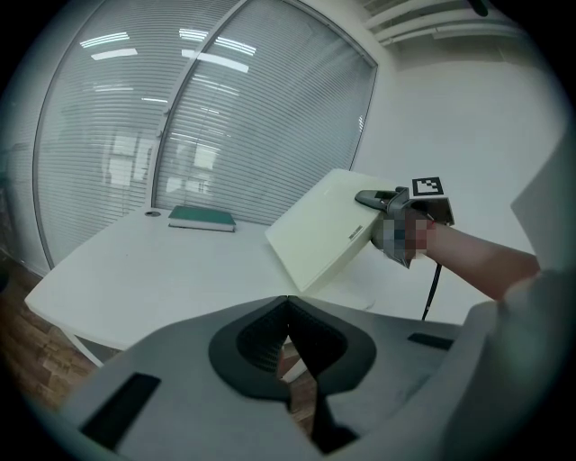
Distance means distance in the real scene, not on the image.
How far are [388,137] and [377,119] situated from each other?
0.557ft

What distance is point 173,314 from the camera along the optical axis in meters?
0.166

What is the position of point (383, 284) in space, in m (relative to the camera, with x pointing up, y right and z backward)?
(-0.329, 0.576, -0.689)

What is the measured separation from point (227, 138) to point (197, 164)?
0.185 meters

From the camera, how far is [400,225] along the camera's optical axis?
7.21 inches

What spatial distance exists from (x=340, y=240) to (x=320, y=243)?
1.76 inches

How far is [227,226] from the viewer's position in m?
0.527

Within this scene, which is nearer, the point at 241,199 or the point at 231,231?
the point at 231,231

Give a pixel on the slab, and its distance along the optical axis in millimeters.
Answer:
[324, 230], 312 millimeters

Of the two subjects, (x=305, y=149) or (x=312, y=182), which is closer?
(x=305, y=149)

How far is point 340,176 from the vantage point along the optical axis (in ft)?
1.257

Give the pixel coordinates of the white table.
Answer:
[161, 261]

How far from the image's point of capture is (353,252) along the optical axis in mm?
277

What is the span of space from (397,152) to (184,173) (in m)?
1.246

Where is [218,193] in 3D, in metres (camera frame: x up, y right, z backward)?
(0.182, -0.347, -0.619)

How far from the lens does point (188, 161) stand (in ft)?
1.662

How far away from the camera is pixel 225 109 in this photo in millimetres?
473

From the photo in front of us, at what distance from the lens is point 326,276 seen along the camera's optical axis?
0.277m

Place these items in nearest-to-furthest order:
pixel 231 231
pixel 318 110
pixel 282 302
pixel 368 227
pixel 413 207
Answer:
pixel 282 302 < pixel 413 207 < pixel 368 227 < pixel 231 231 < pixel 318 110
